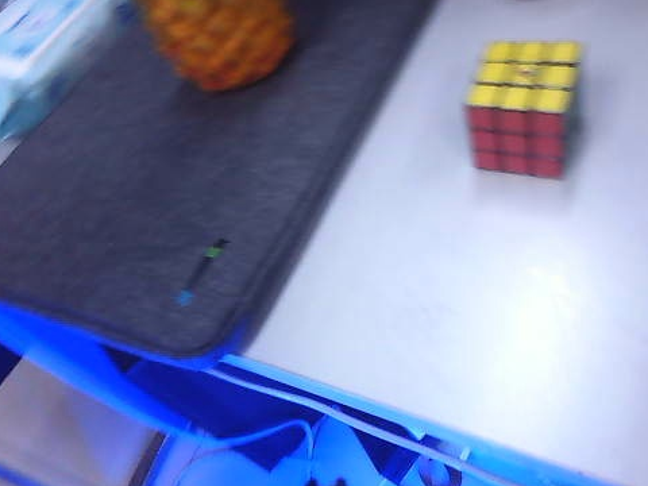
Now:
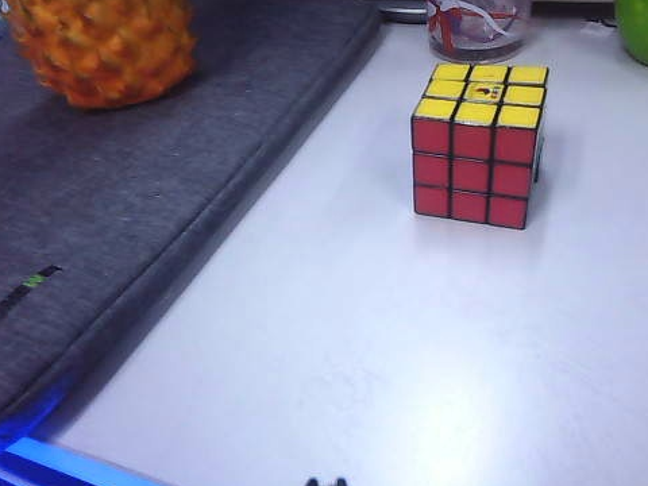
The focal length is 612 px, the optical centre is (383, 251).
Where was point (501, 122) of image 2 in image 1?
[536, 106]
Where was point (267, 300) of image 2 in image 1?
[367, 250]
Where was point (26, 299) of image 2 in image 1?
[210, 266]
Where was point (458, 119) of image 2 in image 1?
[502, 105]
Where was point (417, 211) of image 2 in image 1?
[476, 167]
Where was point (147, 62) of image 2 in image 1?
[257, 52]
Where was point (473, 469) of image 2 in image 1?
[509, 371]
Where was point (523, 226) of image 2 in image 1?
[559, 177]
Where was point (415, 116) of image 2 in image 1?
[466, 104]
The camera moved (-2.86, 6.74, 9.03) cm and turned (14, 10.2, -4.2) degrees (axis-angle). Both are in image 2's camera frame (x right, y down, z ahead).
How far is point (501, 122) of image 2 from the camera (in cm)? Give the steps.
In image 1: (536, 106)
Lens distortion: small
Without the rotation = (536, 106) rotated by (-14, -10.2, 4.2) degrees = (426, 267)
Shift in y = 267 - 122 = 145 px
Pixels from centre = 267 - 251 = 16 px
Depth = (focal length · move down - pixels from centre · move ahead) / shift = (612 · 6.74 - 16 · 9.03) / 145 = (4124.88 - 144.48) / 145 = 3980.4 / 145 = 27.5 cm
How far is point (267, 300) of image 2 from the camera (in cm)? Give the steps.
In image 1: (367, 250)
Lens distortion: small
Without the rotation = (367, 250) rotated by (-14, -10.2, 4.2) degrees = (248, 399)
Shift in y = 399 - 300 = 99 px
Pixels from centre = 399 - 251 = 148 px
Depth = (focal length · move down - pixels from centre · move ahead) / shift = (612 · 6.74 - 148 · 9.03) / 99 = (4124.88 - 1336.44) / 99 = 2788.44 / 99 = 28.2 cm
